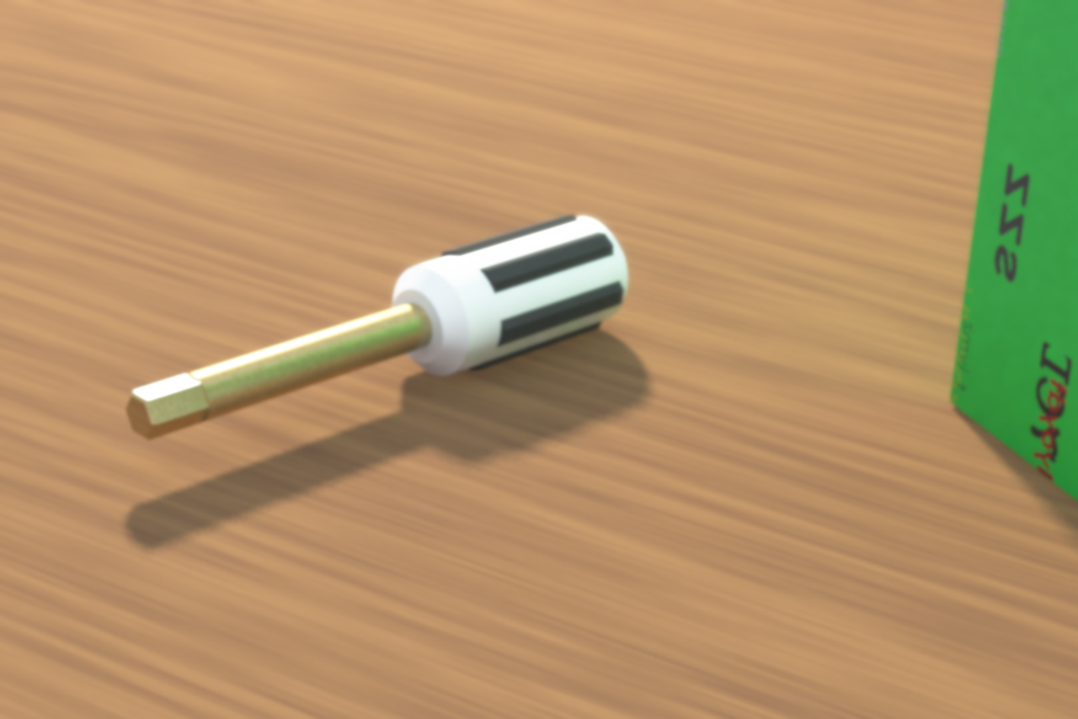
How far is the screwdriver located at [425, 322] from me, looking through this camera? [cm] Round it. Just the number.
36
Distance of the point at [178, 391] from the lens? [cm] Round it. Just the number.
33
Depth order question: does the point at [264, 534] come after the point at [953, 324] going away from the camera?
No
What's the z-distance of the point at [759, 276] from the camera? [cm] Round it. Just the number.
42
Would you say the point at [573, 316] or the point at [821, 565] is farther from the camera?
point at [573, 316]
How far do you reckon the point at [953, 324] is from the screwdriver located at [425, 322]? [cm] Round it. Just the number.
10
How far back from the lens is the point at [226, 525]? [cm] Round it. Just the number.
32
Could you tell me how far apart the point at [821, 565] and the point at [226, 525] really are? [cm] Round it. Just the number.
8
